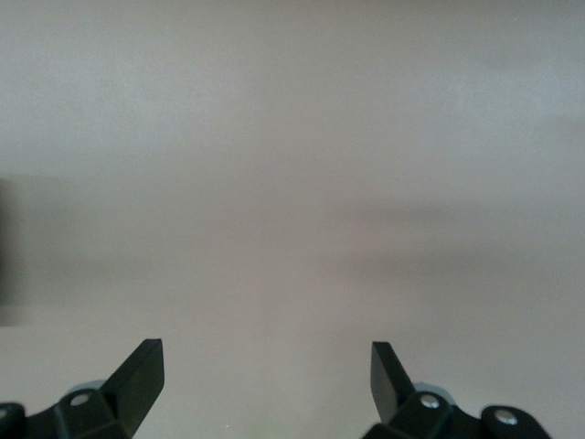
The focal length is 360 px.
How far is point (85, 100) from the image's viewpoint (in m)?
0.522

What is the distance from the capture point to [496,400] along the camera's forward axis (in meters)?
0.650

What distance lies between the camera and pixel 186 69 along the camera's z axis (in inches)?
20.29

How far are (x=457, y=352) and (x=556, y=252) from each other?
238 millimetres

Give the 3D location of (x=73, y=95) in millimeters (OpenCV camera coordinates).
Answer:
(-328, -186, 520)

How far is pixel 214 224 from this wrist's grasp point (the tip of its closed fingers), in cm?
42.4

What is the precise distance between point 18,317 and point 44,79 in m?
0.395

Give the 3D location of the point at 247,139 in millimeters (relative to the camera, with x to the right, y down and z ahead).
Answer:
(-72, -124, 539)

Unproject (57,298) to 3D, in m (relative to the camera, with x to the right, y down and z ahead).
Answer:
(-0.400, 0.131, 0.589)

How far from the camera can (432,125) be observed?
540 millimetres

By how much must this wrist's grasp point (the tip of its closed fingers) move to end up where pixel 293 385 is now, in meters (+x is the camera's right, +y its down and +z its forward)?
(0.009, 0.237, 0.471)

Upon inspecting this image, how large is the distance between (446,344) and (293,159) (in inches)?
16.55

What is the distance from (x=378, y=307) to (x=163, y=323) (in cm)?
37.0

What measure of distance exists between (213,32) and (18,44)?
279mm

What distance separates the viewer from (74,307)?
1.948 ft

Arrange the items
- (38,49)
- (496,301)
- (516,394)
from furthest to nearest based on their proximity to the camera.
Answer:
(516,394)
(496,301)
(38,49)

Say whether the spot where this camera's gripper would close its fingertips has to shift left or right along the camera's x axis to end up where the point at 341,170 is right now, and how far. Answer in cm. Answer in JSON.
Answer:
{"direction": "right", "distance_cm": 8.3}

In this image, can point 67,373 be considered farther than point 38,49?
Yes

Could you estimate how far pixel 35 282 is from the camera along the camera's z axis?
1.910 feet

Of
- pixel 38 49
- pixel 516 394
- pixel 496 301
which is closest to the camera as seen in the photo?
pixel 38 49

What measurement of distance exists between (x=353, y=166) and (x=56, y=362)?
61.2 centimetres

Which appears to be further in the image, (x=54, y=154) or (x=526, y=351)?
(x=526, y=351)

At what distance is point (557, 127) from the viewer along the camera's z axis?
21.43 inches

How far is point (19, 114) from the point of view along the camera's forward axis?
525mm

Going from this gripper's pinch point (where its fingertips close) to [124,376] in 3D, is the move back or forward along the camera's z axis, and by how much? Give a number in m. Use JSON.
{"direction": "back", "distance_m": 0.044}

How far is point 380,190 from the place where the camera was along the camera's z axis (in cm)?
56.0
